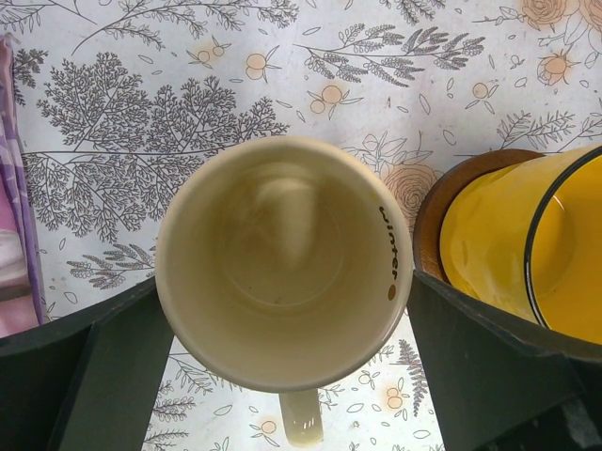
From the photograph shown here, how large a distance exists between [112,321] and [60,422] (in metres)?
0.03

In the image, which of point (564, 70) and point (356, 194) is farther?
point (564, 70)

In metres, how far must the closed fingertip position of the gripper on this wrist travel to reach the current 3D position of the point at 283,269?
0.03

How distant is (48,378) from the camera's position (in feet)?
0.23

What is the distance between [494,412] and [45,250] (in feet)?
0.76

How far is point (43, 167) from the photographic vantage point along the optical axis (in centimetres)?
20.7

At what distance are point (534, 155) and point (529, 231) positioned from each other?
0.353 feet

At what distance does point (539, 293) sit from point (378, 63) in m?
0.16

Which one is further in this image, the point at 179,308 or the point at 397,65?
the point at 397,65

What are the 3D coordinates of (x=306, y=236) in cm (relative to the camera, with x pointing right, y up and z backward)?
(0.1, -0.3, -17.2)

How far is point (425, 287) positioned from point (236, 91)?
0.500ft

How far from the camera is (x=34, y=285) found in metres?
0.20

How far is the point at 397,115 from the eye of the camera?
21.5 centimetres

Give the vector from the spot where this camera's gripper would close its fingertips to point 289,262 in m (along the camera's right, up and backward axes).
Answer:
(-0.003, 0.003, -0.024)

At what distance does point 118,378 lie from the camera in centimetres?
9.7

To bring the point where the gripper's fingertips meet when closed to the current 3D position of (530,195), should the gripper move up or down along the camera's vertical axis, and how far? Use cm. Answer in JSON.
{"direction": "up", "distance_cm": 3.1}

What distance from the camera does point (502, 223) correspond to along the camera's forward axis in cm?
14.5

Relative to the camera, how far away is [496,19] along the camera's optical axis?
21.5 cm

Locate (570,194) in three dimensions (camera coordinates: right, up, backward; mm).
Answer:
(143, 19, -193)

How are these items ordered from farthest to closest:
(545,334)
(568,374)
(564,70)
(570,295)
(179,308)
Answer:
(564,70) → (570,295) → (179,308) → (545,334) → (568,374)

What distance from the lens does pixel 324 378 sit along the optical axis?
11.6 cm

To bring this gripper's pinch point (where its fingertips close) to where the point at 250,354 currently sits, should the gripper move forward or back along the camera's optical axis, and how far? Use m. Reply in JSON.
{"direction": "back", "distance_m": 0.022}

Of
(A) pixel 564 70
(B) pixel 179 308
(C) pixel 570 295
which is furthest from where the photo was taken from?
(A) pixel 564 70

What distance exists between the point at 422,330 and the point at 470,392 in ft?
0.12

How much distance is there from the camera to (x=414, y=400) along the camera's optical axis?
22.3 cm

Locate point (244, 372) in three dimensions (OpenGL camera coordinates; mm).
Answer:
(-19, -45, -116)

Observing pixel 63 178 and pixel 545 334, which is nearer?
pixel 545 334
